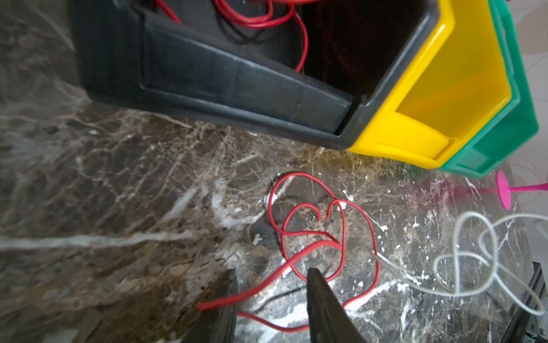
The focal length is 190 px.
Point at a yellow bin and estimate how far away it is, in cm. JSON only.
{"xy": [451, 91], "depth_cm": 16.1}
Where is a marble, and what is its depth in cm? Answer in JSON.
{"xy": [162, 183], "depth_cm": 8.9}
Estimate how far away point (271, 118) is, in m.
0.085
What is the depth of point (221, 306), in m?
0.071
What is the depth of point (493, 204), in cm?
34.7
